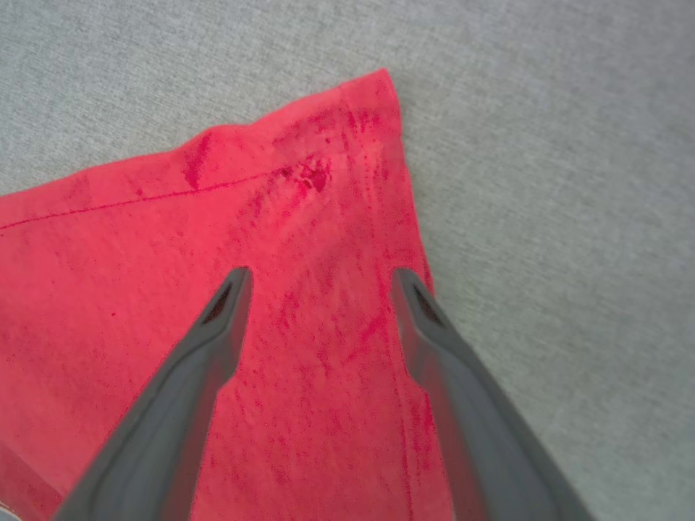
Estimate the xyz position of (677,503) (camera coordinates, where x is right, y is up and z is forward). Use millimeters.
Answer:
(147, -108, 159)

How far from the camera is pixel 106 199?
5.67 inches

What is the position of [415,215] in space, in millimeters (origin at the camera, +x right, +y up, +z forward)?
(27, 18, 142)

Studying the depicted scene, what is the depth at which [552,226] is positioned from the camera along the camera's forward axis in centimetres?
14.3

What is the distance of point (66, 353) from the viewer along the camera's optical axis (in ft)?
0.510

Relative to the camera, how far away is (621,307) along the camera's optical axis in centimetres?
14.7

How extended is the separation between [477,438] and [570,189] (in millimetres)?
116

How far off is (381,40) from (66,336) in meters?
0.192

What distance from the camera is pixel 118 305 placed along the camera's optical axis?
0.496 feet

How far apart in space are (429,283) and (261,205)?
7.4cm

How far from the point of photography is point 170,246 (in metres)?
0.147

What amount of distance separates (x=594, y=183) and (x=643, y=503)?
14.3 centimetres

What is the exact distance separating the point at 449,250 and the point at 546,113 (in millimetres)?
63

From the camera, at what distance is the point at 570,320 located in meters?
0.147

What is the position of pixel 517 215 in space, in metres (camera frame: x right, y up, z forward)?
(0.066, 0.018, 0.143)

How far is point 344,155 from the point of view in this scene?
5.32 inches

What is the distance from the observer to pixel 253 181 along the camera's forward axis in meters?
0.141

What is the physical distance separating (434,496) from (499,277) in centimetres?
9.7
